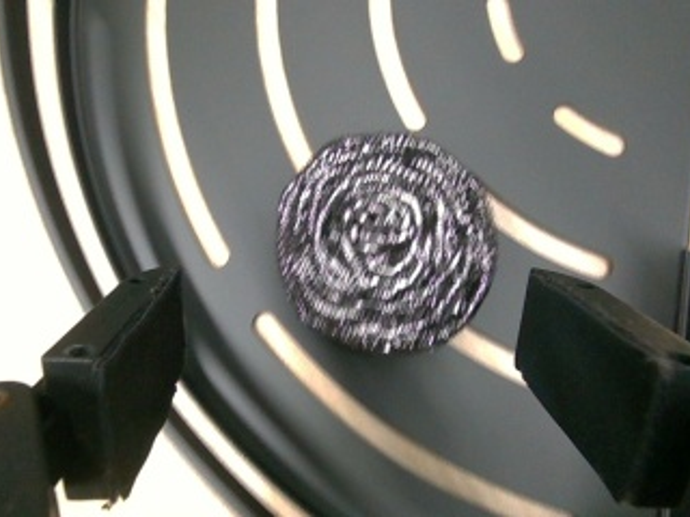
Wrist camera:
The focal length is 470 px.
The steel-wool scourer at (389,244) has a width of 0.056 meters.
